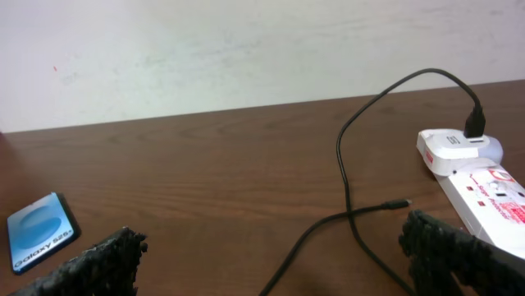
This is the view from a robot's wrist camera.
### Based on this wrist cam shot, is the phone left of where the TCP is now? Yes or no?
yes

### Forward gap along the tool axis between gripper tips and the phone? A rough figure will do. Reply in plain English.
About 9 in.

